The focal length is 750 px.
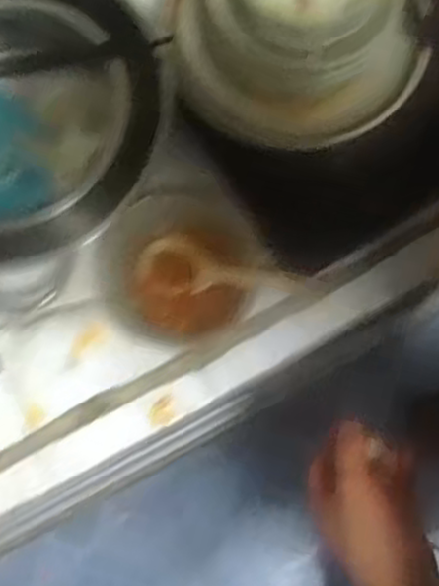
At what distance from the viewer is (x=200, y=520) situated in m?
1.306

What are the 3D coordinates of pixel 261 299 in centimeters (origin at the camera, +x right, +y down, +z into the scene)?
(3.6, 0.4, 64.5)

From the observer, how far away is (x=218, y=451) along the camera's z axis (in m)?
1.315

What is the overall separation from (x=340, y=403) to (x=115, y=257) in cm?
82.2

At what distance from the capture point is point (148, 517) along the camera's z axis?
131.1 cm

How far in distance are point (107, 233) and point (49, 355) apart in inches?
4.44

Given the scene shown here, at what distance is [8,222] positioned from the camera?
0.630m

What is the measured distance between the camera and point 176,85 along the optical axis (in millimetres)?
592

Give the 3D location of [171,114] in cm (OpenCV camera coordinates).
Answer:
(-4.0, -14.7, 60.5)

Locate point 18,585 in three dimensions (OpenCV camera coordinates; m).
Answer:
(-0.332, 0.475, 1.299)

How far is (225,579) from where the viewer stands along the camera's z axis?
1.297 meters

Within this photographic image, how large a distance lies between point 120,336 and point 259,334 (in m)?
0.118

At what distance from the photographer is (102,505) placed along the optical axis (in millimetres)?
1322

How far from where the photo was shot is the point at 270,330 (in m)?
0.653

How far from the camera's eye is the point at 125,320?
0.632 metres

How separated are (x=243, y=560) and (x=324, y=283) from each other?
2.599 ft

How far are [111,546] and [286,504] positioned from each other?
0.986ft
